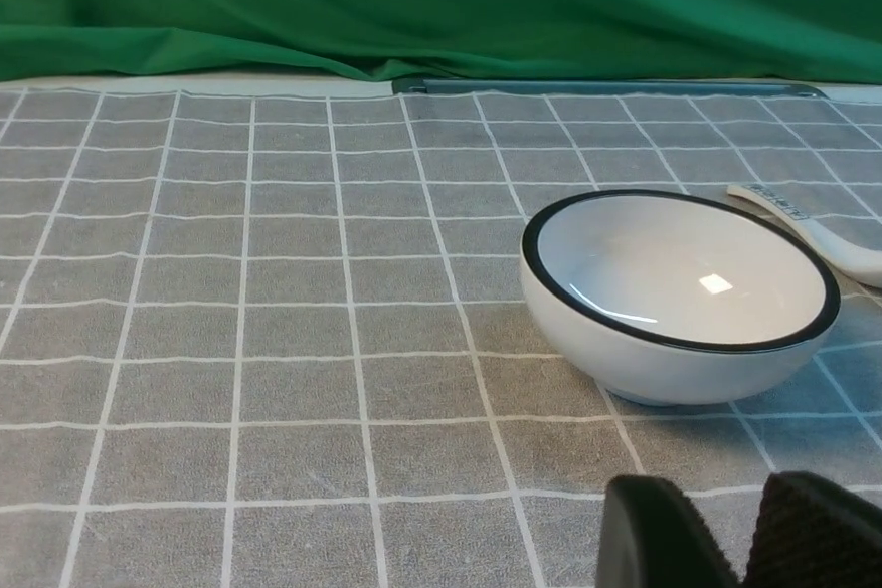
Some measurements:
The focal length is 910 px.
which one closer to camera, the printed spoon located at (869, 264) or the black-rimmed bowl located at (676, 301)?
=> the black-rimmed bowl
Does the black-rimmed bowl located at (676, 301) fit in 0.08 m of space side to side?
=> no
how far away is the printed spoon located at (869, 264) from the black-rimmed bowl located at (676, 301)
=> 125 mm
